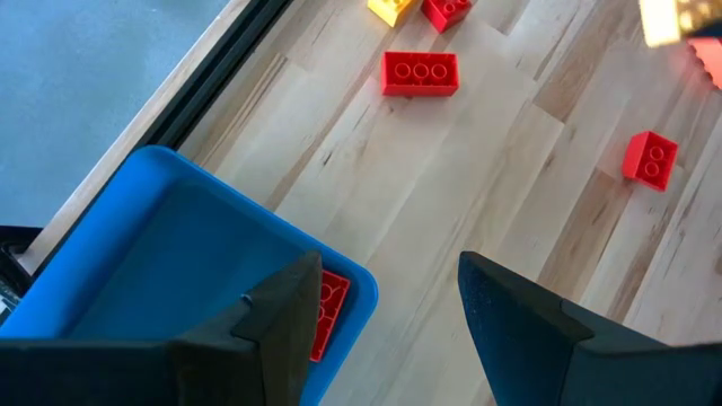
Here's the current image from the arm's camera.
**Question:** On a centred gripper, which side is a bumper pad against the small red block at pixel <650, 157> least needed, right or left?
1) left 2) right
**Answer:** 1

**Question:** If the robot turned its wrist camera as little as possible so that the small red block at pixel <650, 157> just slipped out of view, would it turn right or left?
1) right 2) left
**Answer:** 2

